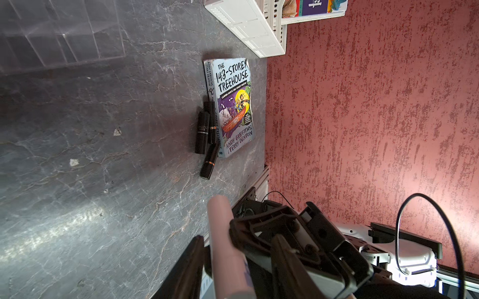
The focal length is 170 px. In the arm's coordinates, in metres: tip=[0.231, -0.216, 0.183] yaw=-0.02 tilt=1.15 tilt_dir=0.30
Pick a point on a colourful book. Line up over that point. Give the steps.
Colourful book: pixel (227, 73)
Where the gripper would land: (237, 243)
Error right in the picture ≈ 0.253 m (as if seen from straight overhead; perspective puts the point's pixel left of the landing spot)
Error up in the picture ≈ 0.151 m
Picture right, in the arm's axes = (cos(yaw), sin(yaw)) = (cos(-0.02), sin(-0.02)) = (1.000, -0.020)
Picture up, in the arm's axes = (-sin(yaw), cos(yaw)) = (0.020, 1.000)
Move = error right * picture right + error up * picture up = 0.253 * (1.000, -0.020) + 0.151 * (0.020, 1.000) = (0.256, 0.146) m
Target = tip + move = (0.231, -0.216) + (0.256, 0.146) = (0.487, -0.070) m
Length of the move = sqrt(0.256^2 + 0.146^2) = 0.295 m
Lined up before the move (within 0.02 m)? 0.295 >= 0.02, so no
